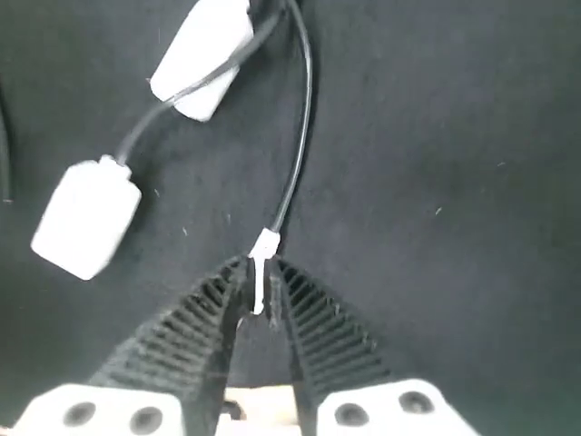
What's the overall length of the white plug seen at (89,213) in centimetres? A rough figure will do. Write numbers in words.
Answer:
Five centimetres
What's the camera depth reading for the white plug seen at (89,213) in centimetres? A rough figure will do. Write numbers in words.
Answer:
Nineteen centimetres
